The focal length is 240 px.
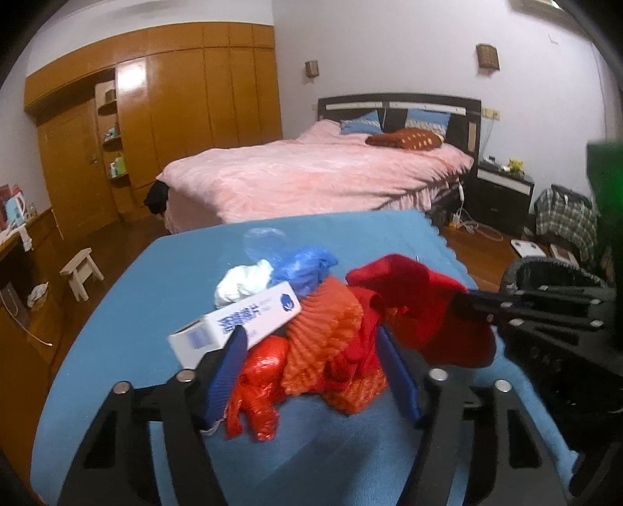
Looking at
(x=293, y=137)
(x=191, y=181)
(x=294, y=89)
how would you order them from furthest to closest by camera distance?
1. (x=293, y=137)
2. (x=294, y=89)
3. (x=191, y=181)

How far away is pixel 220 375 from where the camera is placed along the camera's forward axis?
3.01 inches

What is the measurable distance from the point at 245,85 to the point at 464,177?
2906mm

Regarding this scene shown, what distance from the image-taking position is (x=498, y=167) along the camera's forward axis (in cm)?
125.9

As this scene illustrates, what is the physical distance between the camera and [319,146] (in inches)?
59.10

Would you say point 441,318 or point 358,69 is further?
point 358,69

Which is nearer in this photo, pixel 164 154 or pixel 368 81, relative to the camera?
pixel 368 81

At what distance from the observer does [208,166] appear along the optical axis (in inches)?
38.24

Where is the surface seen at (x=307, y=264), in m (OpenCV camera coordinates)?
(-0.005, -0.001, 0.237)

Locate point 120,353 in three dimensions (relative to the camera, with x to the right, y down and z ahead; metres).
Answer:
(-0.228, 0.105, 0.201)

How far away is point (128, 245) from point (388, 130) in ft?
8.703

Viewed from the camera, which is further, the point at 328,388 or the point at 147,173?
the point at 147,173

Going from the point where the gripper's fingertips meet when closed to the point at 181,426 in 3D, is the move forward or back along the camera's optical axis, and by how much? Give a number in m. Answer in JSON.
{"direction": "back", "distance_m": 0.085}

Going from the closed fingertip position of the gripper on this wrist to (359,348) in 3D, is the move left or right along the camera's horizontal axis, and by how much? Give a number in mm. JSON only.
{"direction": "right", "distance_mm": 34}

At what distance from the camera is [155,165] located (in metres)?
2.198

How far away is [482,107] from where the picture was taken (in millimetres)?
1271

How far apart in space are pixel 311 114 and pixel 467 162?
2104 mm

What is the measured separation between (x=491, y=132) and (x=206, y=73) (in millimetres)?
3180

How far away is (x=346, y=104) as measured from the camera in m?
2.202

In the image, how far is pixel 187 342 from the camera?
0.133 metres

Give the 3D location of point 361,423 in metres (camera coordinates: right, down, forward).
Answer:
(0.036, 0.117, 0.145)

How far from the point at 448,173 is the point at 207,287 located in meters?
1.366

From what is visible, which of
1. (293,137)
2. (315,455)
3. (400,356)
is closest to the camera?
(400,356)

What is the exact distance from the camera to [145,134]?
6.355 feet

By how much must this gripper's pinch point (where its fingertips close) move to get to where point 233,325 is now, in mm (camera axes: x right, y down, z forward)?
(-48, 2, 8)

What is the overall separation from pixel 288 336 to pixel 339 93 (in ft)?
9.584

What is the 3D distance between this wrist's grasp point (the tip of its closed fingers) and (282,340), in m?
0.062
